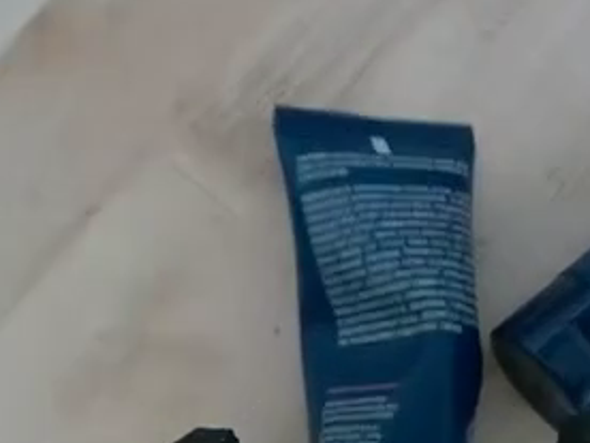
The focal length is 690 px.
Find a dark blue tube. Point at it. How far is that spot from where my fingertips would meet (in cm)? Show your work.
Where the fingertips would meet: pixel (395, 441), depth ≈ 11.0 cm
Dark blue tube: pixel (383, 345), depth ≈ 12.9 cm
Ahead = object depth - fingertip depth = 12.9 - 11.0 = 1.9 cm
Right of the fingertips ≈ 0.0 cm
Down from the fingertips ≈ -1.4 cm
Straight-line distance = √(ahead² + right² + down²) = √(1.9² + 0.0² + (-1.4)²) = 2.4 cm
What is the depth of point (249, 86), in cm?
16.0
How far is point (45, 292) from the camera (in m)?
0.157
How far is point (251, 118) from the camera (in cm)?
15.9
